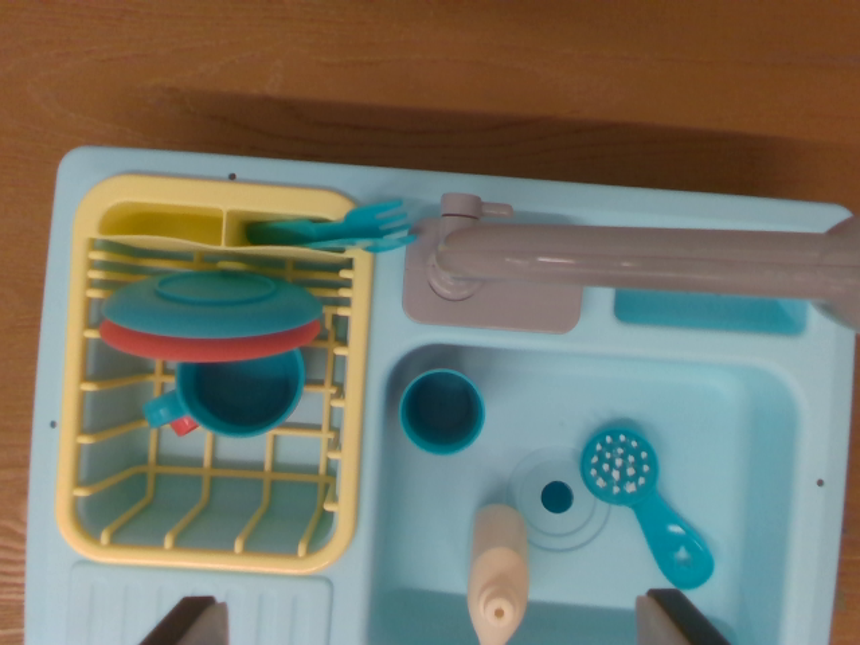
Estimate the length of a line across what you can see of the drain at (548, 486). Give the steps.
Real size ≈ 5.8 cm
Edges: (530, 453), (580, 544)
Size in the image = √((580 - 530)² + (544 - 453)²) = 104 px
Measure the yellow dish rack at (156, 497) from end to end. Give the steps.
Real size ≈ 18.3 cm
Edges: (203, 567), (226, 182)
Size in the image = √((226 - 203)² + (567 - 182)²) = 386 px
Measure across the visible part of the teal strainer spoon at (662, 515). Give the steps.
Real size ≈ 9.7 cm
Edges: (593, 437), (711, 570)
Size in the image = √((711 - 593)² + (570 - 437)²) = 178 px
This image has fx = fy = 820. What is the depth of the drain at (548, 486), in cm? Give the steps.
Depth = focal length · real size / size in the image = 820 · 5.8 / 104 = 45.7 cm
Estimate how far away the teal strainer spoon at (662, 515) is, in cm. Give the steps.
Depth = focal length · real size / size in the image = 820 · 9.7 / 178 = 44.7 cm
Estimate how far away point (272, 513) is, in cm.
44.6
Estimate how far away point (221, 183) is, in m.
0.390
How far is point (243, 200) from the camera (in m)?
0.390
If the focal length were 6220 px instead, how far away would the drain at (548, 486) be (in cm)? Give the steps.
Depth = focal length · real size / size in the image = 6220 · 5.8 / 104 = 346.9 cm
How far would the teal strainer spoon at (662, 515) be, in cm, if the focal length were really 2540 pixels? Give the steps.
Depth = focal length · real size / size in the image = 2540 · 9.7 / 178 = 138.4 cm
